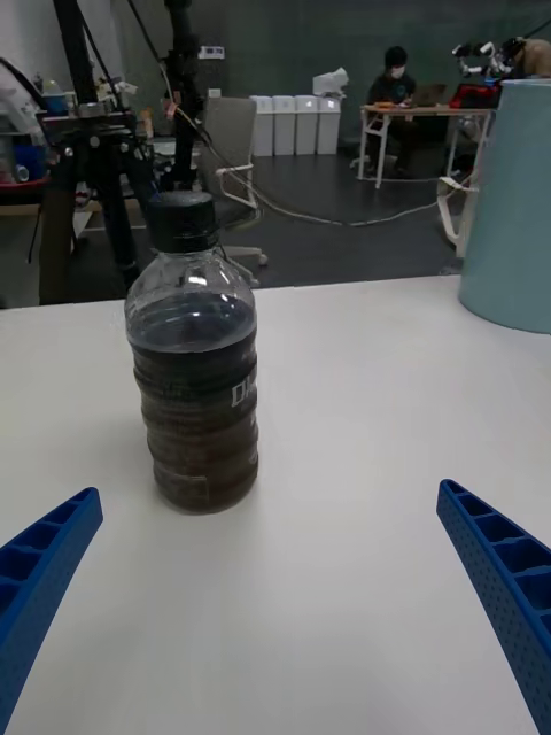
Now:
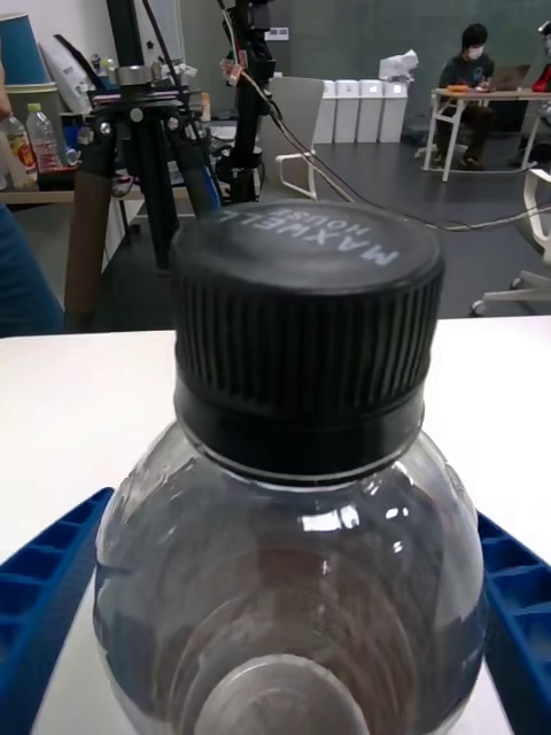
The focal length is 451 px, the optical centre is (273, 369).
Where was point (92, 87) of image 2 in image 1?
[38, 108]
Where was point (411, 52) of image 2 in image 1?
[341, 70]
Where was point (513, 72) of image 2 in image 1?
[430, 91]
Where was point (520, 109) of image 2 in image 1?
[443, 123]
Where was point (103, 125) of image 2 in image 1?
[67, 150]
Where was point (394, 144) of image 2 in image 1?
[331, 155]
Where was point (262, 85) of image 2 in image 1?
[193, 116]
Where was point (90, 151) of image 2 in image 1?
[57, 170]
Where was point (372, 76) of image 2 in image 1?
[307, 92]
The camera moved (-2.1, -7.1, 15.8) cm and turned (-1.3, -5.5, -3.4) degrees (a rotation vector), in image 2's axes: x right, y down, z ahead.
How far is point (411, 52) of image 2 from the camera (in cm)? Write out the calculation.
Same point in image 1: (341, 70)
Lens distortion: small
Without the rotation = (341, 70) rotated by (1.3, 5.5, 3.4) degrees = (406, 54)
Disparity in x = 406 - 411 = -5 px, too small to triangulate
Estimated depth ≈ 560.6 cm
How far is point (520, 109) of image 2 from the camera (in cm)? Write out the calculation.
Same point in image 1: (443, 123)
Lens distortion: small
Without the rotation = (443, 123) rotated by (1.3, 5.5, 3.4) degrees = (513, 111)
Disparity in x = 513 - 520 = -7 px, too small to triangulate
Estimated depth ≈ 497.9 cm
